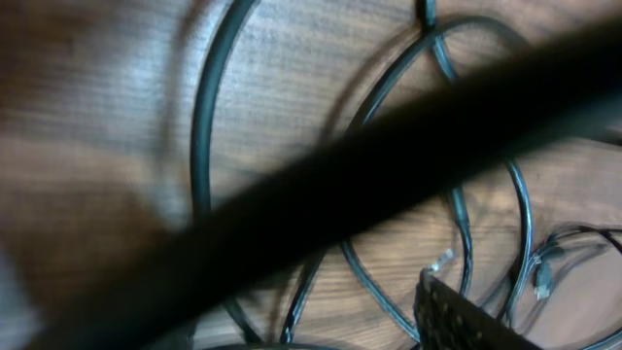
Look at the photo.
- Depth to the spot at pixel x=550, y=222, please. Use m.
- around 0.256 meters
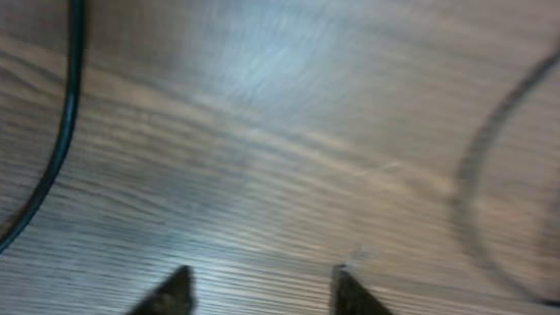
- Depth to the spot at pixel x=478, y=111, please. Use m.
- around 0.197 meters
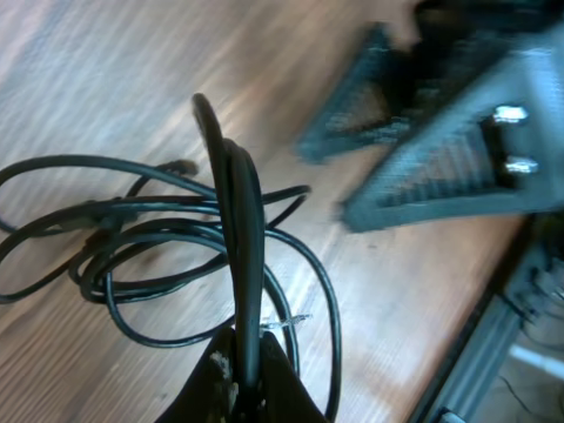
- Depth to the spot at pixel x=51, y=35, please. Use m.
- around 0.241 meters
